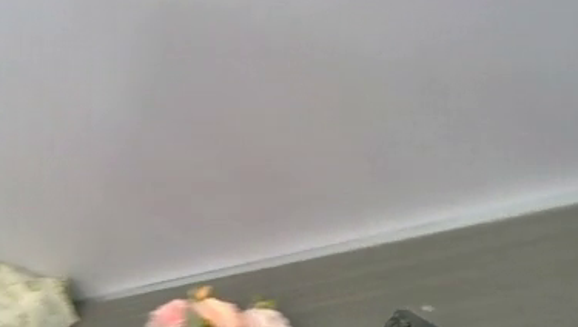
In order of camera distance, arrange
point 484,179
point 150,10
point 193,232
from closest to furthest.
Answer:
1. point 150,10
2. point 484,179
3. point 193,232

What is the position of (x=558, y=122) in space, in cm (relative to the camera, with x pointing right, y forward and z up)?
(27.3, 73.6, 3.9)

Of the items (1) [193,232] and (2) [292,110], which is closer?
(2) [292,110]

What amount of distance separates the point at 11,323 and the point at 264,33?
55.9cm

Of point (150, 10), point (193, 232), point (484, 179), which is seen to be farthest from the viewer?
point (193, 232)

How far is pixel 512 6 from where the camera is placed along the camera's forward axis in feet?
2.152

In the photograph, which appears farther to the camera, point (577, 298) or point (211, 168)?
point (211, 168)

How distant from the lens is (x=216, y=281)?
90.8 cm

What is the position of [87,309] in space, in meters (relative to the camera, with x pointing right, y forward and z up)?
(-0.309, 0.977, -0.223)

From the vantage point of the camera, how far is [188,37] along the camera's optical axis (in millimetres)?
694

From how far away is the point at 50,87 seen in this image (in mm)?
742

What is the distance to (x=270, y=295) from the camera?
849 millimetres

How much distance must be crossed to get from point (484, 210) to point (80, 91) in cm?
48.5

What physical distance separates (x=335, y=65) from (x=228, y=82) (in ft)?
0.372

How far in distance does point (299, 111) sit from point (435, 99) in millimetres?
140

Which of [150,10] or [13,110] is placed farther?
[13,110]

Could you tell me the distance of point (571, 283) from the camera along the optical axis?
0.704 meters

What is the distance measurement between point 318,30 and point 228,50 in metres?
0.093

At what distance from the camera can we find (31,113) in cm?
76.9

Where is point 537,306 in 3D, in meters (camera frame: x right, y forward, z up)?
(0.248, 0.699, -0.146)

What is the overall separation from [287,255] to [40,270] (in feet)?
1.266

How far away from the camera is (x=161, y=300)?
0.923 meters

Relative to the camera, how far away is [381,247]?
0.834 m
